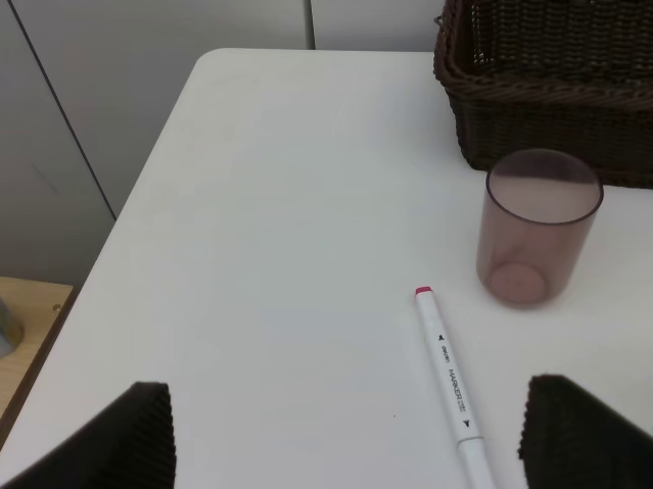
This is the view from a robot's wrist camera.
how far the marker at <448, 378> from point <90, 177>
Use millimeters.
They're about 755 millimeters apart.

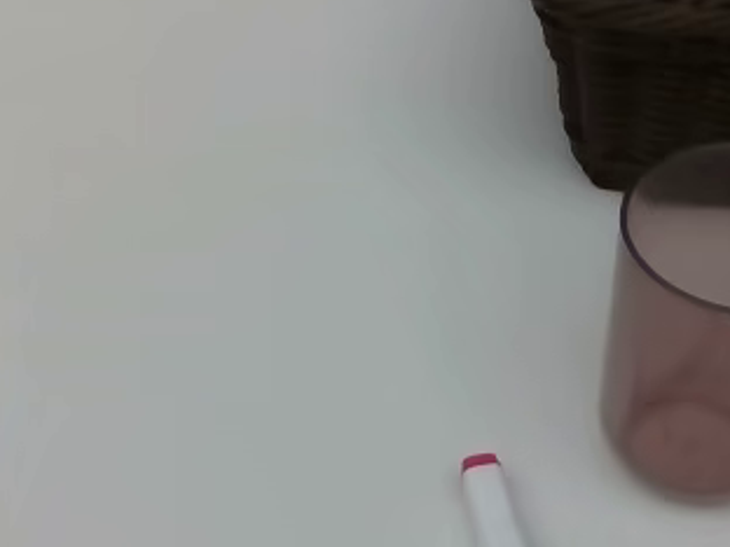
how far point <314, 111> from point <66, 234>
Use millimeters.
They're about 104 millimeters apart.

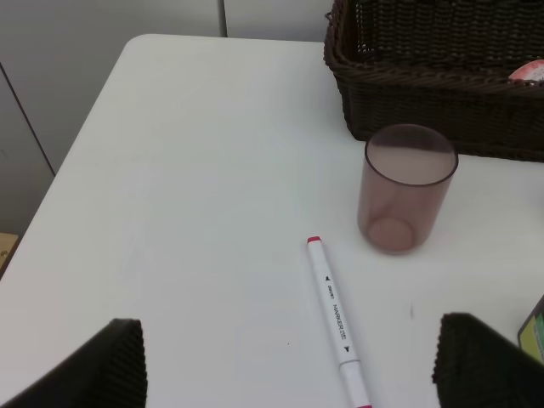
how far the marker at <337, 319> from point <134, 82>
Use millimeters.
They're about 350 millimeters apart.

